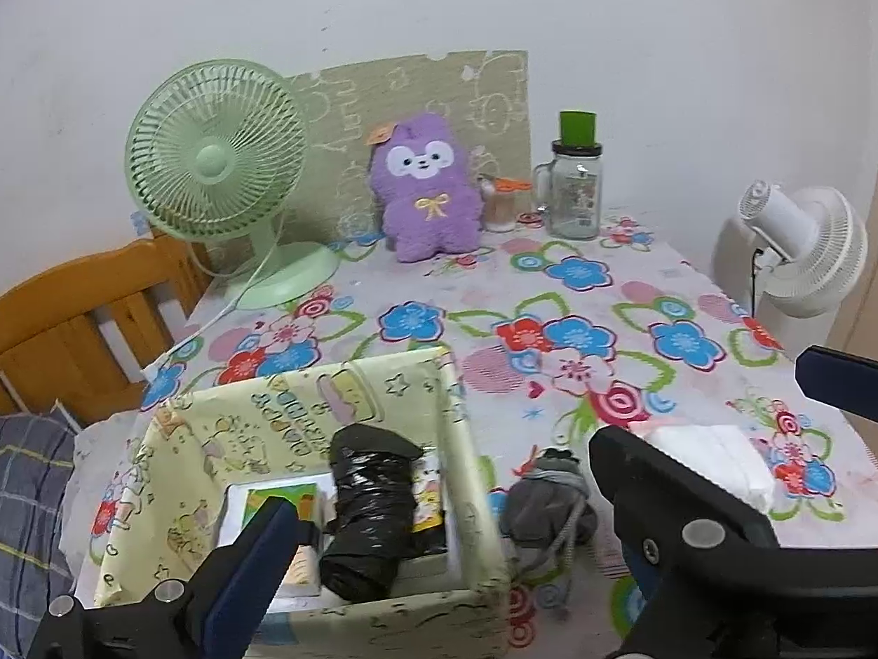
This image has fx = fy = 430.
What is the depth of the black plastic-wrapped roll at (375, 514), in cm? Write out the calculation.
Real size ≈ 4.2 cm
Edges: (335, 511), (414, 518)
Size in pixels = √((414 − 335)² + (518 − 511)²) = 79 px
Distance from the camera = focal length × real size ÷ size in pixels = 430 × 4.2 ÷ 79 = 22.9 cm
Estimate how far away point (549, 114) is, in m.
0.59
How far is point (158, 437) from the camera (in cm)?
22.1
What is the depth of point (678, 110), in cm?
59.4
